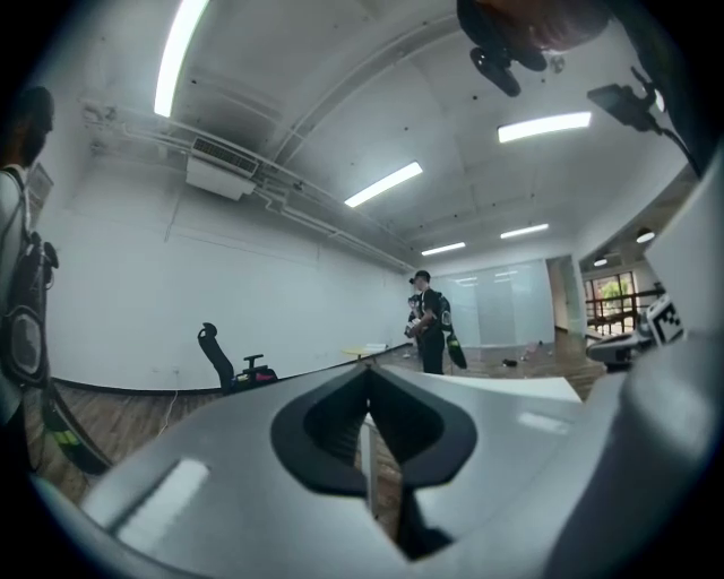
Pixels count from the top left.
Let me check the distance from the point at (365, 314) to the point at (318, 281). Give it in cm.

Roughly 151.1 cm in a straight line.

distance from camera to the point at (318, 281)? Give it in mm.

3153 mm from the camera.

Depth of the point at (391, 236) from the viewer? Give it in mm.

4720 mm, roughly.

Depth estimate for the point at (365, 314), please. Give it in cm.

That's 407.1 cm.

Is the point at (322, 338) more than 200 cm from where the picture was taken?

yes

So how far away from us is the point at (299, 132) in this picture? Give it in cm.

Around 166.8 cm.

